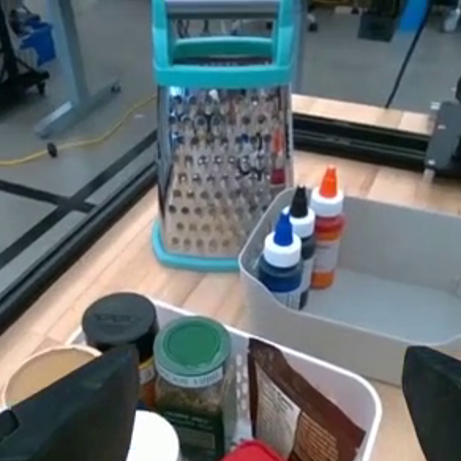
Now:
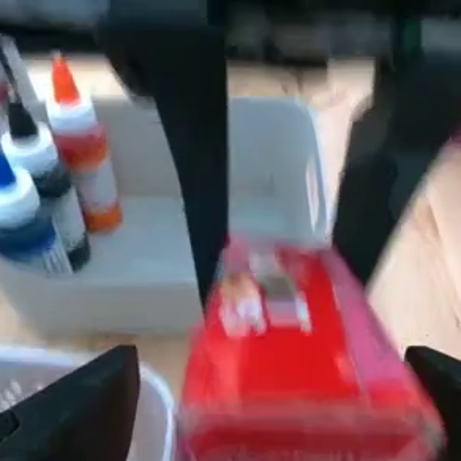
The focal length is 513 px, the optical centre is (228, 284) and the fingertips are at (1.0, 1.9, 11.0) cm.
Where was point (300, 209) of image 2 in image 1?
out of view
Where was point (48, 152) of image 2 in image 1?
[309, 226]
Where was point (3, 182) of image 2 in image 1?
[285, 240]
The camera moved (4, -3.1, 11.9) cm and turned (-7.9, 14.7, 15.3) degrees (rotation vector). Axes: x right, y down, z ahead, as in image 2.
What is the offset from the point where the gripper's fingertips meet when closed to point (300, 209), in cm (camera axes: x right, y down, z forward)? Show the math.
Same point in image 1: out of view, so can't triangulate
Depth ≈ 34.4 cm
Right of the camera = (x − centre x) × depth / focal length = (300 − 228) × 34.4 / 513 = 4.8 cm
Down from the camera = (y − centre y) × depth / focal length = (209 − 284) × 34.4 / 513 = -5.0 cm
From the fingertips = (right, down, depth) − fingertips = (4.8, -5.0, 34.4) − (1.0, 1.9, 11.0) = (3.8, -6.9, 23.4) cm
Would the fingertips close on that exact spot? no
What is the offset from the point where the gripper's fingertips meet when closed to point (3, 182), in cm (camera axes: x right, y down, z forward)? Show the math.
Same point in image 1: (285, 240)
Lens distortion: small
Without the rotation = (285, 240) rotated by (7.9, -14.7, -15.3) degrees = (130, 171)
Disparity in x = 130 − 3 = 127 px
Pixels from centre = 130 − 228 = -98 px
Depth = (focal length × move right − pixels from centre × move ahead) / disparity = (513 × 4 − (-98) × 11.9) / 127 = (2052 − (-1166.2)) / 127 = 3218.2 / 127 = 25.3 cm
Right of the camera = (x − centre x) × depth / focal length = (3 − 228) × 25.3 / 513 = -11.1 cm
Down from the camera = (y − centre y) × depth / focal length = (182 − 284) × 25.3 / 513 = -5.0 cm
From the fingertips = (right, down, depth) − fingertips = (-11.1, -5.0, 25.3) − (1.0, 1.9, 11.0) = (-12.1, -6.9, 14.3) cm
Would the fingertips close on that exact spot? no
